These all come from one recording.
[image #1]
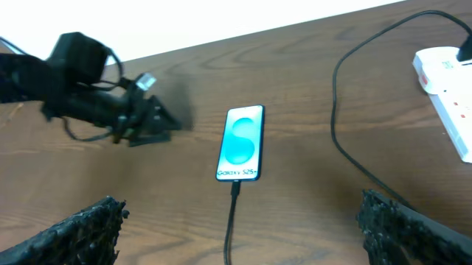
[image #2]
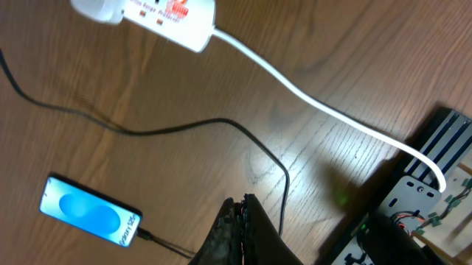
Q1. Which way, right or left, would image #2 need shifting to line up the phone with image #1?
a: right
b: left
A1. a

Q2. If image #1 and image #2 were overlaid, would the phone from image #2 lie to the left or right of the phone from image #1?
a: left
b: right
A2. a

